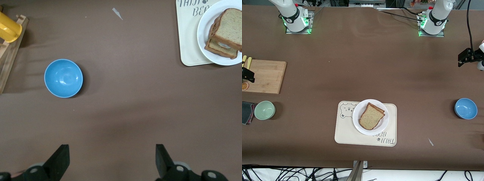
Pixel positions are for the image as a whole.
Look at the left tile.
1. What's the range from the camera to the spot at (128, 155)? Answer in metres. Round it.
0.58
2. What's the range from the camera to the stacked slices at (227, 26)? Answer in metres. Round it.
0.47
3. What's the range from the camera to the plate at (206, 39)? Answer in metres. Round it.
0.53
4. What's the range from the camera to the spot at (149, 121)? Answer in metres. Round it.
0.57
5. What's the range from the camera to the spot at (7, 162)? Answer in metres. Round it.
0.59
6. What's the range from the camera to the spot at (15, 21)? Answer in metres. Round it.
0.53
7. Is the spot at (46, 24) more distant from the camera than 0.4 meters? Write 1 for yes and 0 for no.
1
